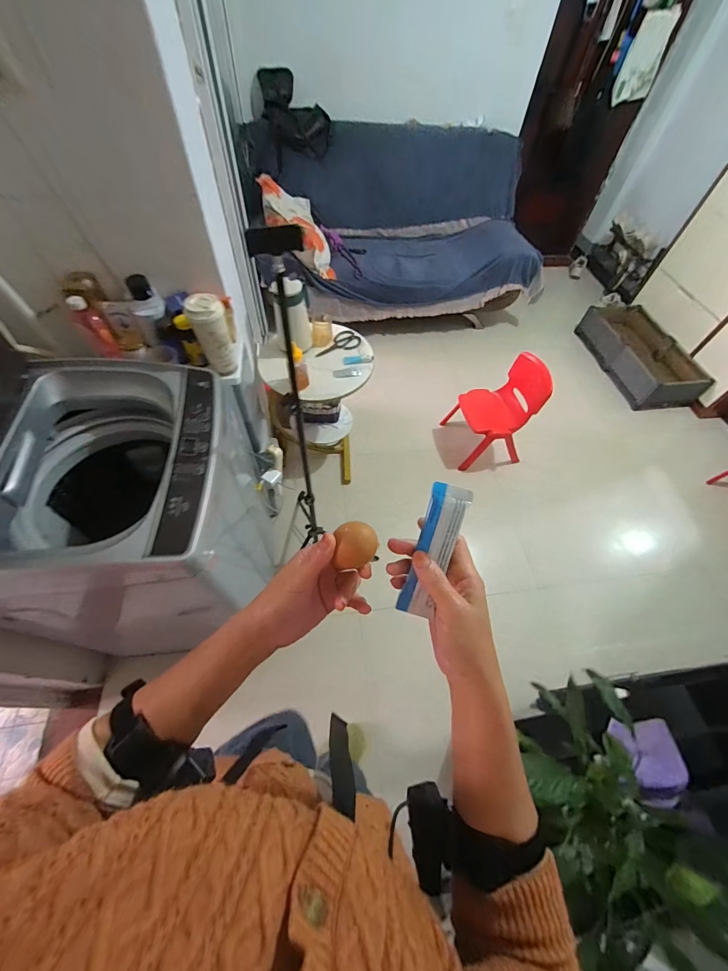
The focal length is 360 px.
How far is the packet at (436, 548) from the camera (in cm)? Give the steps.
Edge pixels: (454, 486), (413, 615)
Actual size ≈ 12.9 cm
Size in the image = √((454 − 413)² + (615 − 486)²) = 135 px
Depth = focal length × actual size ÷ size in the image = 360 × 12.9 ÷ 135 = 34.4 cm
